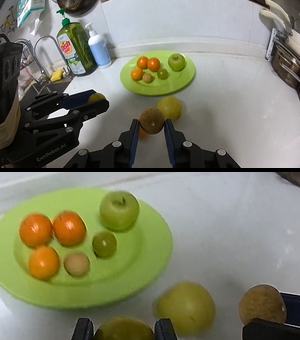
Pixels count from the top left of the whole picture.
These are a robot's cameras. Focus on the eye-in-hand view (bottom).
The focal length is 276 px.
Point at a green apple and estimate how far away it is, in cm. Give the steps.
Position in the image: (119, 211)
Endpoints: (119, 191), (119, 233)
Size in the image = 233 − 191 = 42 px
True size ≈ 5.2 cm
Distance = focal length × true size ÷ size in the image = 276 × 5.2 ÷ 42 = 34.2 cm
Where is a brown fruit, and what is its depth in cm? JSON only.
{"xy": [262, 305], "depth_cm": 13.2}
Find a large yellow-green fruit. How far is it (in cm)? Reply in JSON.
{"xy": [185, 309], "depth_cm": 21.9}
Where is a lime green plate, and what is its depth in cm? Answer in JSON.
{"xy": [150, 261], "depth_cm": 29.9}
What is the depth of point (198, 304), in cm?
22.0
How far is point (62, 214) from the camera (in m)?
0.309
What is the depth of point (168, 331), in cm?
10.7
